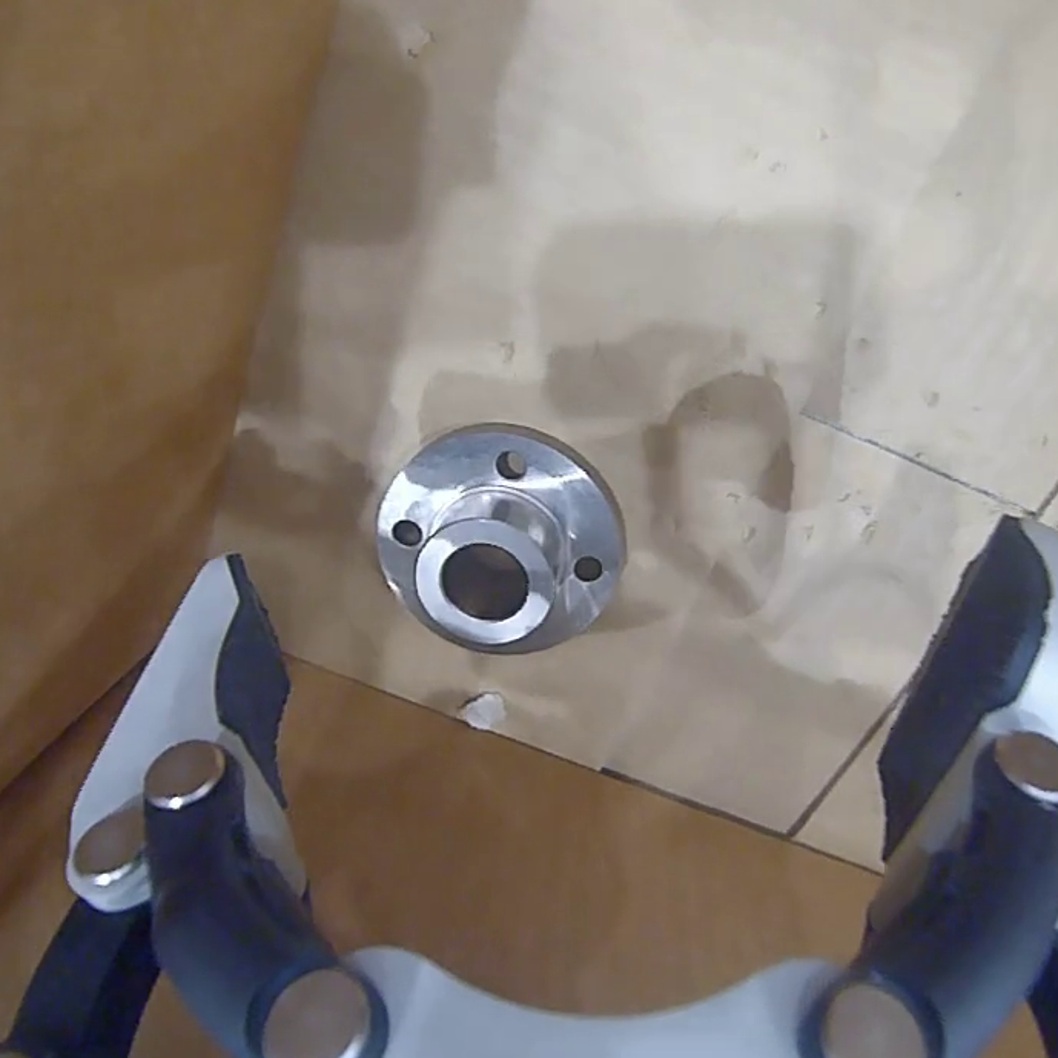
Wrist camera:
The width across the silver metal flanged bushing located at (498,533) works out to 5.6 cm.
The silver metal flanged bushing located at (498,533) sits 16.3 cm from the camera.
